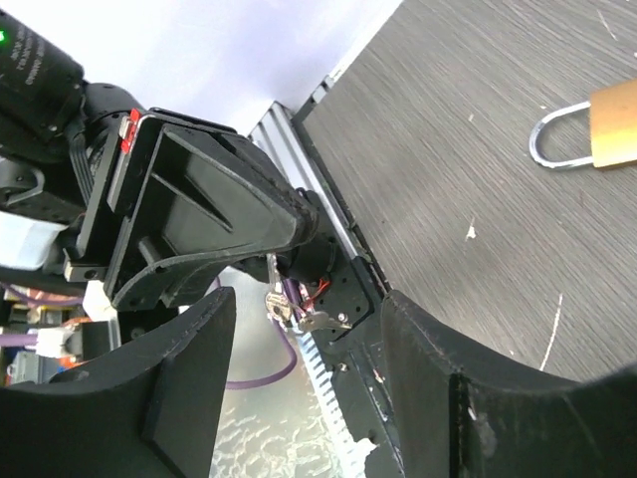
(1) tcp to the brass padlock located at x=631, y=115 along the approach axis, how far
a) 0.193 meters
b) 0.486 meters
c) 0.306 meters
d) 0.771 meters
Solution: a
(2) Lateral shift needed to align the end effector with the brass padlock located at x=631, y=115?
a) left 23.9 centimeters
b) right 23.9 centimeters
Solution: b
